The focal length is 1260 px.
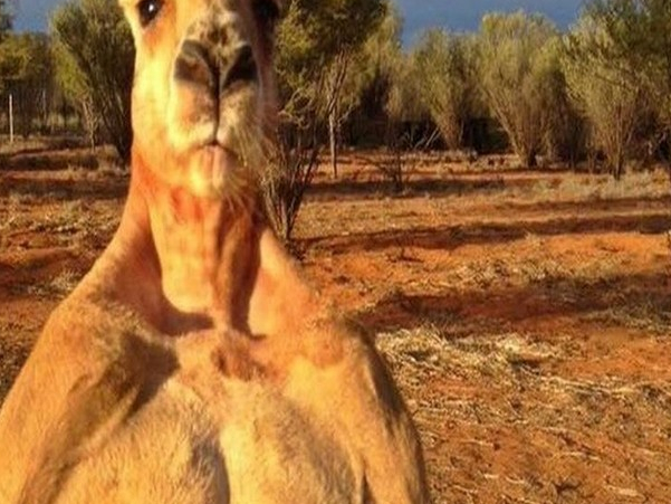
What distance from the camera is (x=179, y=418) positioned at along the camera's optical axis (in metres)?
1.84

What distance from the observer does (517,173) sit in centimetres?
3704

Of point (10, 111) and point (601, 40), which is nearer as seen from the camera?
point (601, 40)

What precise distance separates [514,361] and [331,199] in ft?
55.3

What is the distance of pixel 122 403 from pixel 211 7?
0.63 meters

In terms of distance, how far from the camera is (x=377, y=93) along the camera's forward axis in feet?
147

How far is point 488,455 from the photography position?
8.41 m

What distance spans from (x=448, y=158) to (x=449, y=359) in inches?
1275

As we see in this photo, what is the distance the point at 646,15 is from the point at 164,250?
14.7 meters

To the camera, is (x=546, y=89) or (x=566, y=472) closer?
(x=566, y=472)

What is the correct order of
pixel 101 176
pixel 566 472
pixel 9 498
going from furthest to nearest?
pixel 101 176
pixel 566 472
pixel 9 498

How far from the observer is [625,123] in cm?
3434

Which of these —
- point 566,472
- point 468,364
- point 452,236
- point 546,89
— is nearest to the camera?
point 566,472

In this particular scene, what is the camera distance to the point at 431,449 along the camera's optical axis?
8.48m

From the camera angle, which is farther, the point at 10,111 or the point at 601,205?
the point at 10,111

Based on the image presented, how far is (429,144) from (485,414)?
36417mm

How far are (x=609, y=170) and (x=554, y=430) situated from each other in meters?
28.7

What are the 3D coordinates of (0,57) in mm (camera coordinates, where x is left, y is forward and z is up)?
(5860, 21891, 3400)

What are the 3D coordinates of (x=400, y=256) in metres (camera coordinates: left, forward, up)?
(-0.90, 17.53, -0.06)

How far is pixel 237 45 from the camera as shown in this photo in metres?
1.90

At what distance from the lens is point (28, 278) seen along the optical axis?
15.6m

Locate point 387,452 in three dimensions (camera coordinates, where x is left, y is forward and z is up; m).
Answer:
(-0.08, 1.85, -0.29)

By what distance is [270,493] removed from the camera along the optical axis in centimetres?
185
